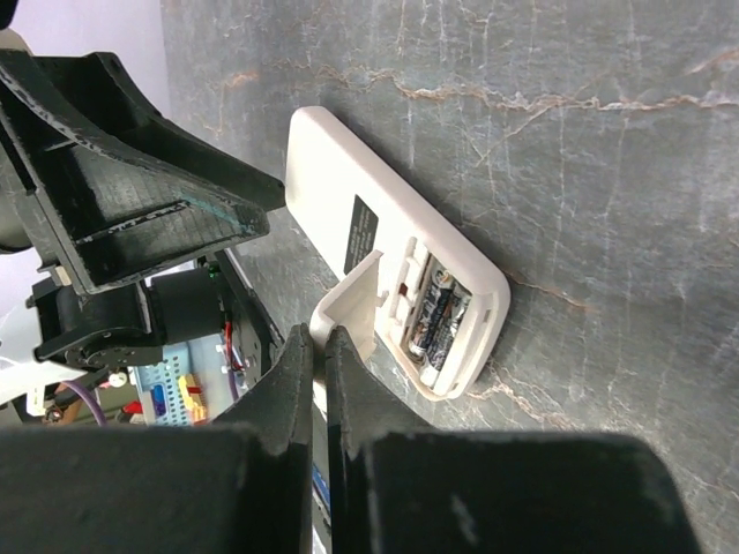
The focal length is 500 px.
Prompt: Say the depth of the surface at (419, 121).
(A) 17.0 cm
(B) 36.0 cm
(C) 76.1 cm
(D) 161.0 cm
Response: (A)

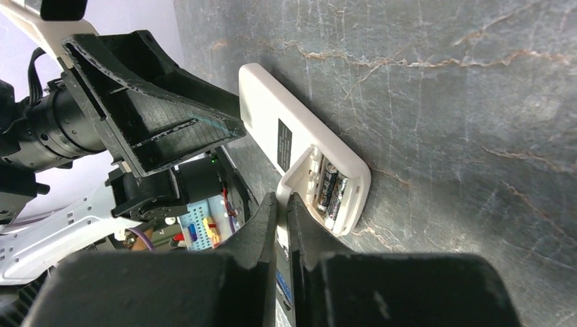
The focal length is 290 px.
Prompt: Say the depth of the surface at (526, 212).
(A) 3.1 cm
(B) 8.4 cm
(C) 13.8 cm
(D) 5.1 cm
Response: (B)

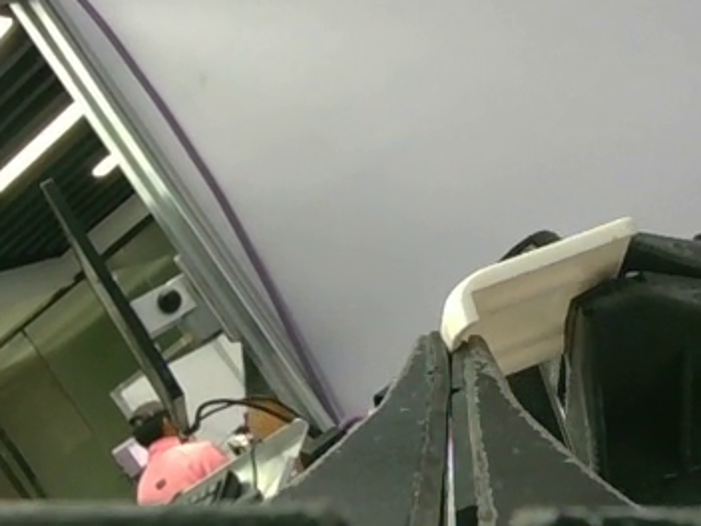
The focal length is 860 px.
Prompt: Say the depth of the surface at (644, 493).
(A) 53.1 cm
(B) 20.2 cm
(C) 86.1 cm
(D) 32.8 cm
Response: (B)

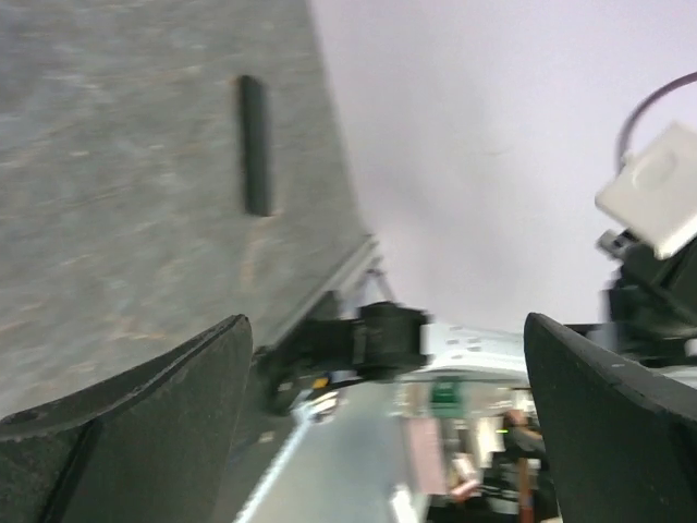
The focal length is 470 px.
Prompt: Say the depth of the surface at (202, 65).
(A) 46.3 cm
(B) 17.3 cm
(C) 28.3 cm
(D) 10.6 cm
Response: (A)

